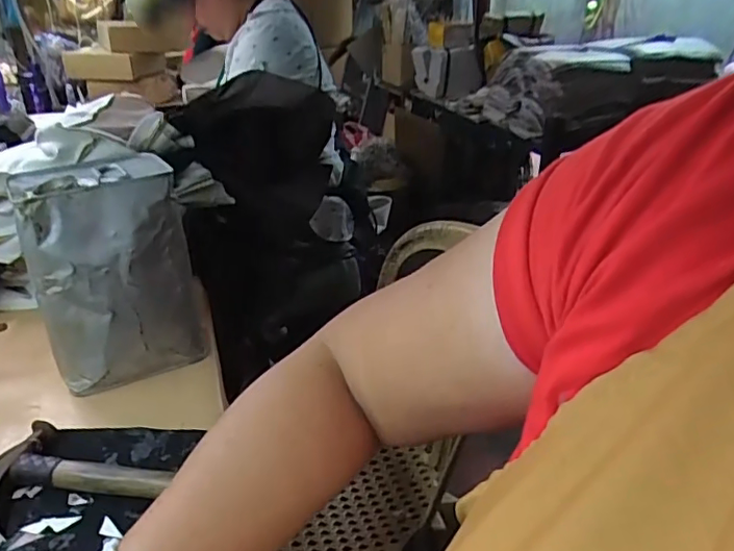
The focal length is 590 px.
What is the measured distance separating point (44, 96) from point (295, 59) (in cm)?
76.9

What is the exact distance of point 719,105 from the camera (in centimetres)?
19.5

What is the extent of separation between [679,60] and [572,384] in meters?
2.161

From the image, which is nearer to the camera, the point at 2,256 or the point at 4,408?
the point at 4,408

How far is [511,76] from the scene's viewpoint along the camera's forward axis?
2220 millimetres

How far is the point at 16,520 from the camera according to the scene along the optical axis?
456mm

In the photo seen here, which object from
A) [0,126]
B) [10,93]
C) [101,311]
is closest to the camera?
[101,311]

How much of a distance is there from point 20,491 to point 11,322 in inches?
13.59

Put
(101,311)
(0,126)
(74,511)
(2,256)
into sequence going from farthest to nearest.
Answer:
1. (0,126)
2. (2,256)
3. (101,311)
4. (74,511)

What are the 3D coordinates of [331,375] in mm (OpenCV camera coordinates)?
(-21, 58, 332)

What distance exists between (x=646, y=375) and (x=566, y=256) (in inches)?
2.02

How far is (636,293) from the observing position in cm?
18.6

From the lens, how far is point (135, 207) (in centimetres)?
56.4

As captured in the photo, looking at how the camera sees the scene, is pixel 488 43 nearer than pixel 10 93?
No

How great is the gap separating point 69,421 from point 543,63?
1892 millimetres

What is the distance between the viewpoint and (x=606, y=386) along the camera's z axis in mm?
192

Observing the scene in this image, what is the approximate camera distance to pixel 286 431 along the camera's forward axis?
1.027ft

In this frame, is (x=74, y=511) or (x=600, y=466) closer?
(x=600, y=466)

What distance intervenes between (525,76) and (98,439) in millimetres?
1987

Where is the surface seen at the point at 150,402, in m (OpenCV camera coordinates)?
(-0.244, 0.143, 0.634)

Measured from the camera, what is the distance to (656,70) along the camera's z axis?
6.605 feet

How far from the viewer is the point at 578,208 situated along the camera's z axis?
215 mm

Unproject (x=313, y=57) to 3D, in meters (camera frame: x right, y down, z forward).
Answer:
(-0.107, -0.424, 1.167)
